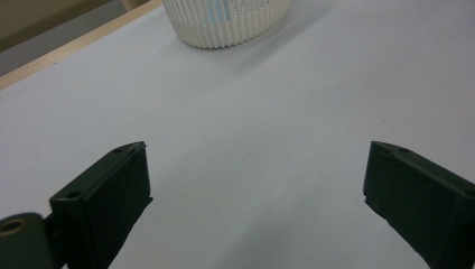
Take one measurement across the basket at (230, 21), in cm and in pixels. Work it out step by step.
Real span ≈ 12.0 cm
Opposite edges: (171, 24), (276, 24)
Span in the image = 276 − 171 = 105 px
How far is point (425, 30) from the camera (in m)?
0.247
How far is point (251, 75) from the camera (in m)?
0.243
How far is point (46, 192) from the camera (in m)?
0.191
